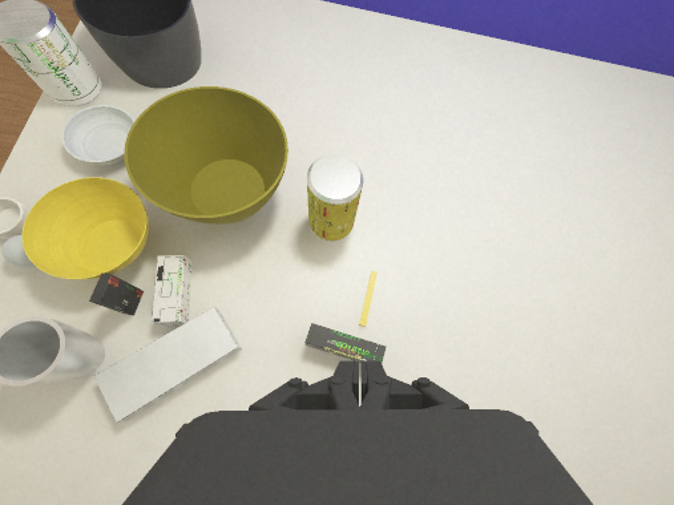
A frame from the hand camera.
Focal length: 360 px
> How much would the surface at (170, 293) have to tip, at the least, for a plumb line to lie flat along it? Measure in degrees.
90 degrees
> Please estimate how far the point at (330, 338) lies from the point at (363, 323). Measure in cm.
5.9 cm
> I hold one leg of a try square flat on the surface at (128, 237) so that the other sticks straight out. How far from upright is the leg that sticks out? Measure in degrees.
0 degrees
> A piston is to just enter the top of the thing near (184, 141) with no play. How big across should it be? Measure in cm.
17.8 cm
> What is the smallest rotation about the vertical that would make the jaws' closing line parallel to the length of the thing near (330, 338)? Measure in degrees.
16 degrees
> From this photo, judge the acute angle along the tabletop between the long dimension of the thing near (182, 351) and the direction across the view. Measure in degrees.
33 degrees
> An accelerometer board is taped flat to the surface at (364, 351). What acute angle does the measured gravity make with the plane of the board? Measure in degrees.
89 degrees
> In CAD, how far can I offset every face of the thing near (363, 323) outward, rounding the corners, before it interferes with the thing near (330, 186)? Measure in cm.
6.3 cm
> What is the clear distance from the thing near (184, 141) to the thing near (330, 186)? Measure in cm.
3.0 cm
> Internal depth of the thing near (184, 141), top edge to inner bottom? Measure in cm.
9.7 cm
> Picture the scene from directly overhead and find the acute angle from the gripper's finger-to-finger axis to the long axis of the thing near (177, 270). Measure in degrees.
85 degrees
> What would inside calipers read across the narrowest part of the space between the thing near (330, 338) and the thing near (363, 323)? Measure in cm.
2.1 cm
